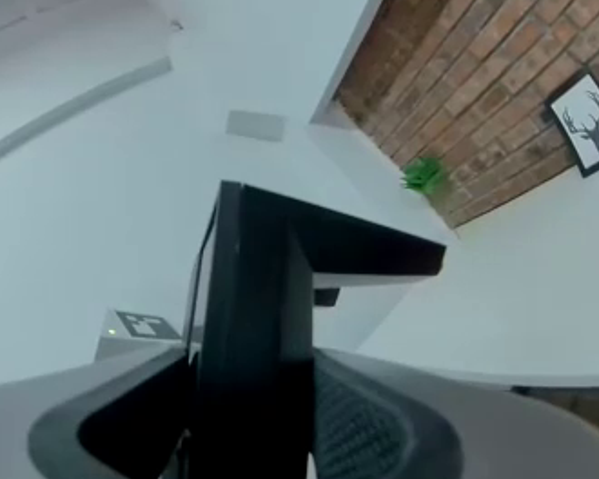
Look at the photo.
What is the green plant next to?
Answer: The green plant is next to the brick wall.
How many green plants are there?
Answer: There is one green plant.
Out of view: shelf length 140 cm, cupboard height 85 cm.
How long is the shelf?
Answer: 140 cm
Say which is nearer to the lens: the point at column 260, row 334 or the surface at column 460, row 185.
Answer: The point at column 260, row 334
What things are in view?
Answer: A brick wall, a green plant, a framed deer picture, white surfaces, a large black object, a pale box with a dark panel, and gripper fingers are in view.
